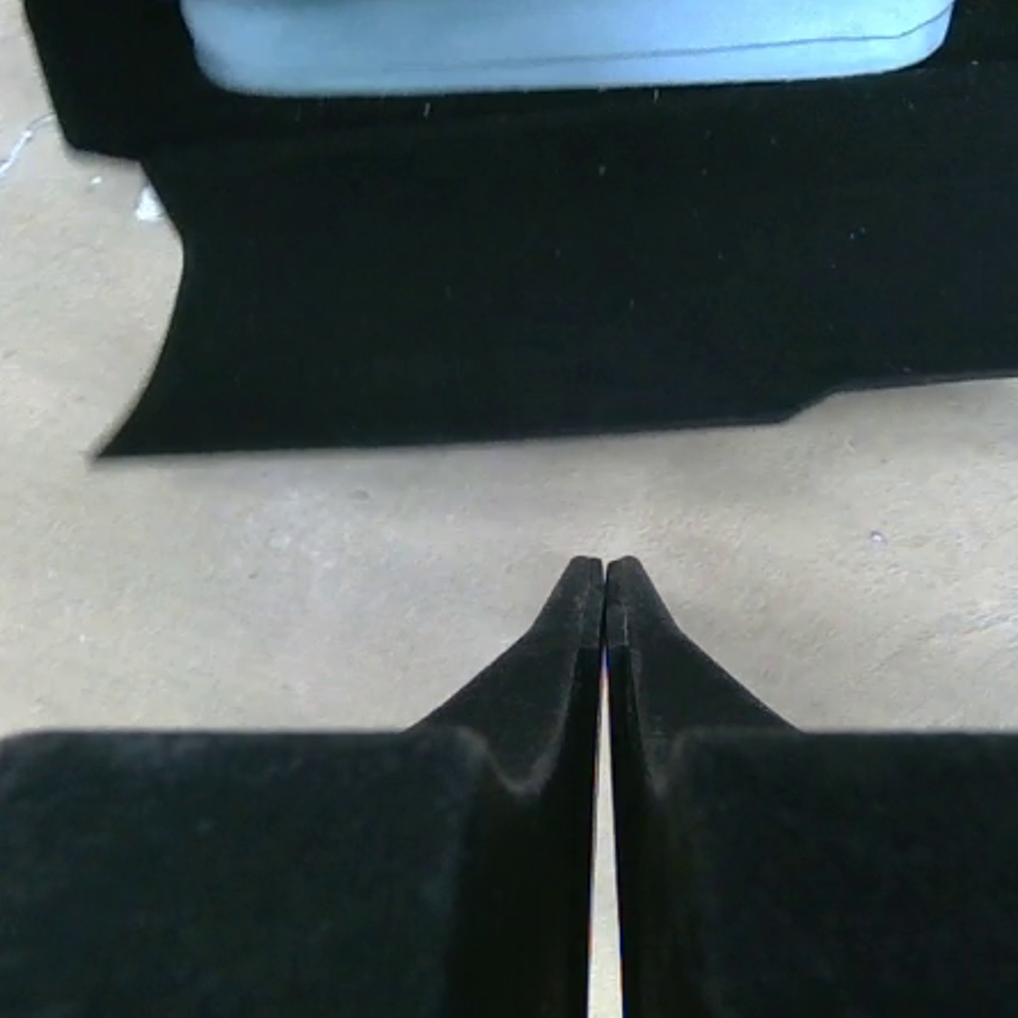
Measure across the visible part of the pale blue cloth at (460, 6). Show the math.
True size ≈ 12.9 cm
Endpoints: (184, 6), (950, 6)
Apparent size = 950 - 184 = 766 px
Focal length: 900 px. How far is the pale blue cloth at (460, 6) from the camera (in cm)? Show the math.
Distance = focal length · true size / apparent size = 900 · 12.9 / 766 = 15.2 cm
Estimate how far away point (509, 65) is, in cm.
15.4
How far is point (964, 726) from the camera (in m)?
0.179
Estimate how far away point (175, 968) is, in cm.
2.9
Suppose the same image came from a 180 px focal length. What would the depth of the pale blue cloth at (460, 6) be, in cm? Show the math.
Distance = focal length · true size / apparent size = 180 · 12.9 / 766 = 3.0 cm
